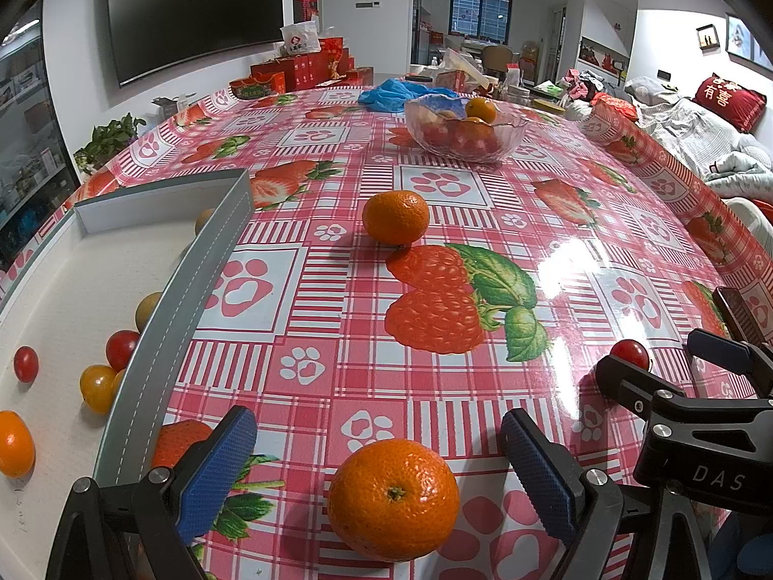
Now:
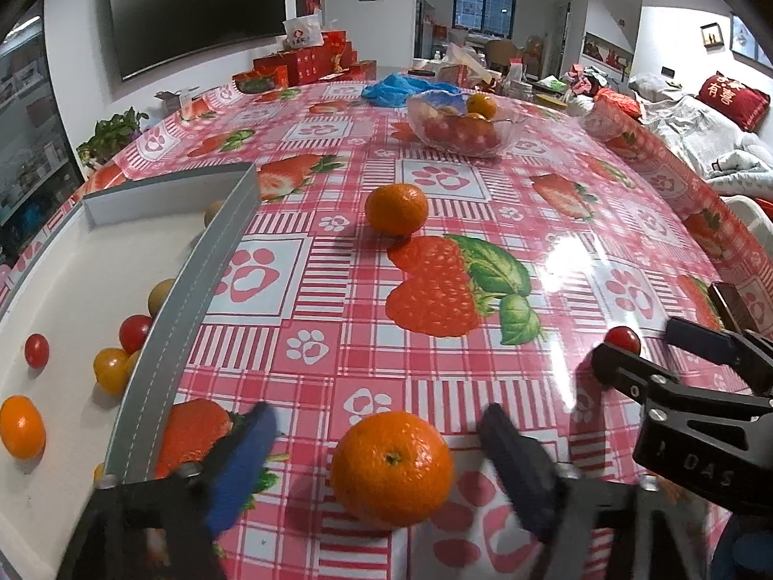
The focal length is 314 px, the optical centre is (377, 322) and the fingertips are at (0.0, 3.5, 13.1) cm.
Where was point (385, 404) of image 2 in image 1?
[385, 427]
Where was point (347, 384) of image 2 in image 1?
[345, 406]
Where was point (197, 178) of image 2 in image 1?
[189, 185]
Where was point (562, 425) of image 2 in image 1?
[571, 444]
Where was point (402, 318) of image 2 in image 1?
[403, 334]
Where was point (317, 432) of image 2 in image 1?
[313, 458]
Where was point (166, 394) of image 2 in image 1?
[154, 414]
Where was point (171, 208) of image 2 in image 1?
[164, 216]
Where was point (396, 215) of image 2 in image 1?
[395, 224]
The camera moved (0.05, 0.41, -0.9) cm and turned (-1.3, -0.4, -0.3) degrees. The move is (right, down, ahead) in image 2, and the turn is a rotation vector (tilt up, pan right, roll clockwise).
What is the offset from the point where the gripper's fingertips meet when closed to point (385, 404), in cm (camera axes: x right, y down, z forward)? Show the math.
Match in image 1: (385, 427)
Lens distortion: too large to triangulate
Depth by eye ≈ 12.6 cm
Right of the camera = (x - centre x) · depth / focal length = (385 - 377) · 12.6 / 314 = 0.3 cm
Down from the camera = (y - centre y) · depth / focal length = (404 - 322) · 12.6 / 314 = 3.3 cm
From the fingertips = (right, down, depth) - fingertips = (0.3, 3.3, 12.6) - (0.0, 3.5, 13.1) = (0.3, -0.2, -0.5) cm
Between the fingers? yes
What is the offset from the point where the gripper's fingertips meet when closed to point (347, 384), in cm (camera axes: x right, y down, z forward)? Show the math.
Match in image 1: (345, 406)
Lens distortion: small
Without the rotation = (345, 406) rotated by (1.3, 0.4, 0.3) degrees = (347, 398)
Shift in y = 398 - 384 = 14 px
Pixels from centre = 398 - 322 = 76 px
Depth = (focal length · move down - pixels from centre · move ahead) / shift = (314 · 0.41 - 76 · (-0.9)) / 14 = (128.74 - (-68.4)) / 14 = 197.14 / 14 = 14.1 cm
Right of the camera = (x - centre x) · depth / focal length = (347 - 377) · 14.1 / 314 = -1.3 cm
Down from the camera = (y - centre y) · depth / focal length = (384 - 322) · 14.1 / 314 = 2.8 cm
From the fingertips = (right, down, depth) - fingertips = (-1.3, 2.8, 14.1) - (0.0, 3.5, 13.1) = (-1.3, -0.7, 1.0) cm
Between the fingers? maybe
